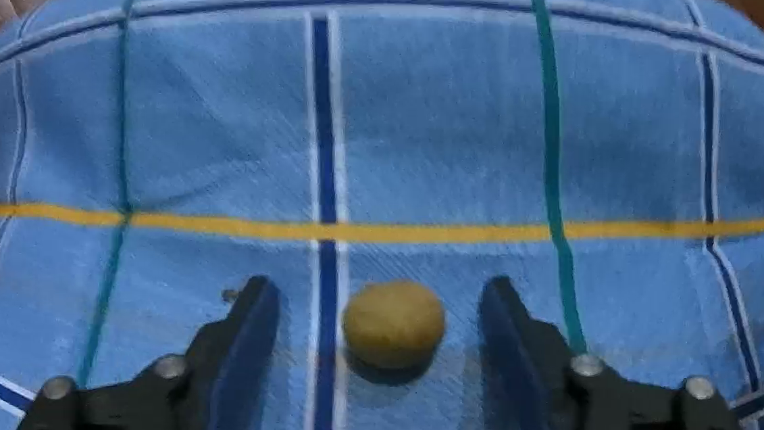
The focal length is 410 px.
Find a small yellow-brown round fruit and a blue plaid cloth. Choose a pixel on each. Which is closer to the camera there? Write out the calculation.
Small yellow-brown round fruit: at (392, 324), depth ≈ 9.9 cm
Blue plaid cloth: at (424, 124), depth ≈ 13.5 cm
Compare the depths: 9.9 < 13.5
Closer: small yellow-brown round fruit
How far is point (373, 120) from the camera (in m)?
0.14
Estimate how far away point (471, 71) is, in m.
0.13
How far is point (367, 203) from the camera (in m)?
0.13
